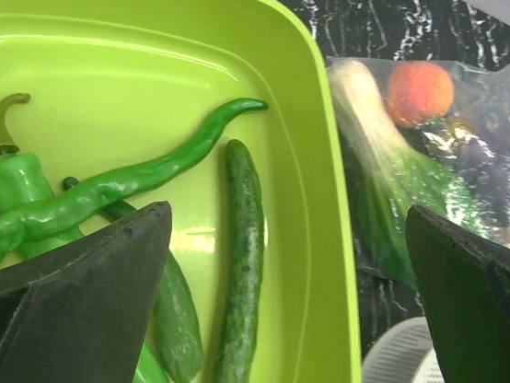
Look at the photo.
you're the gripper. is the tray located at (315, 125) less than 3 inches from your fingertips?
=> no
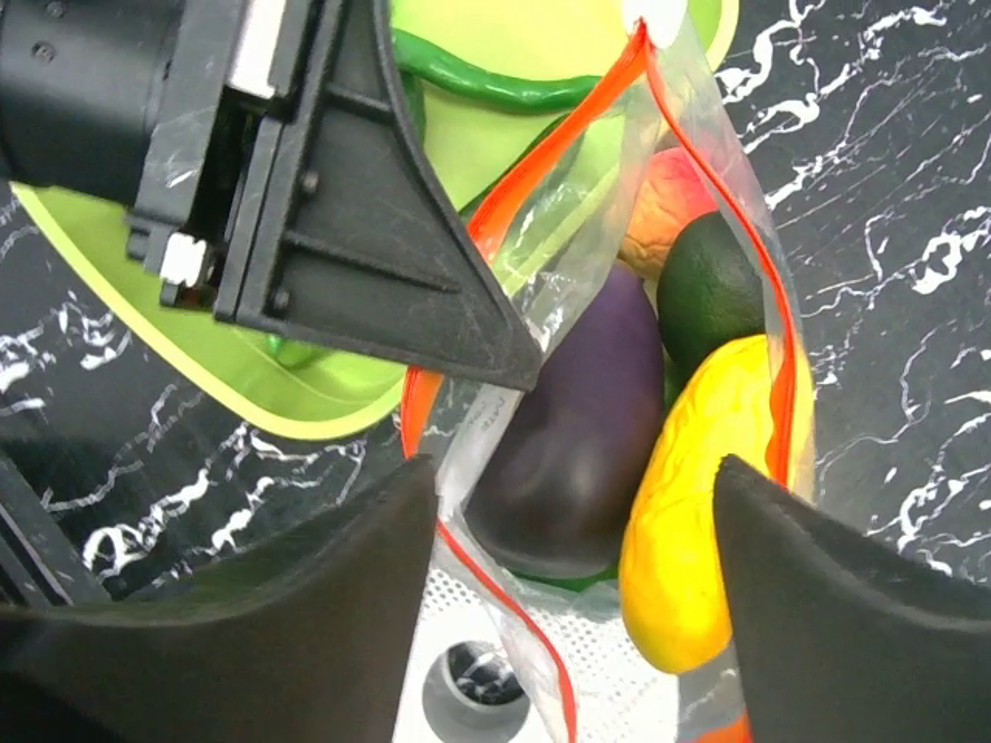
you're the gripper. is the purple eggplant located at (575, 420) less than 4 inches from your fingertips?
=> yes
